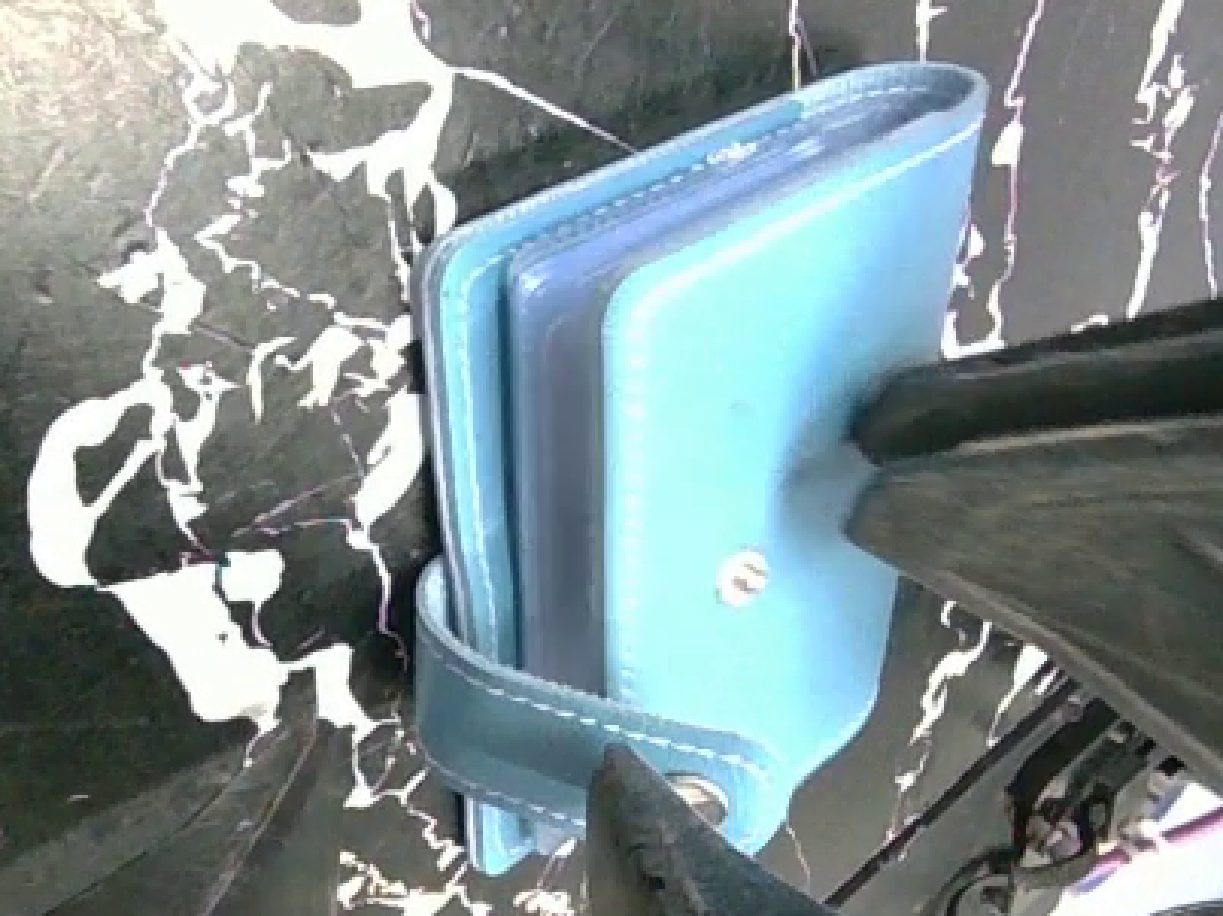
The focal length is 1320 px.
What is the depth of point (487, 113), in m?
0.133
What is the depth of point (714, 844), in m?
0.106
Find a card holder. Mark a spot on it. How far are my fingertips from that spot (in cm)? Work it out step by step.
Where the fingertips would meet: pixel (453, 748), depth ~ 14.9 cm
Card holder: pixel (729, 368), depth ~ 14.7 cm
Forward = object depth - fingertip depth = 14.7 - 14.9 = -0.2 cm
Right of the fingertips ~ 3.1 cm
Down from the fingertips ~ -4.3 cm
Distance = sqrt(forward**2 + right**2 + down**2) = sqrt((-0.2)**2 + 3.1**2 + (-4.3)**2) = 5.3 cm
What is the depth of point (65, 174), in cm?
10.9
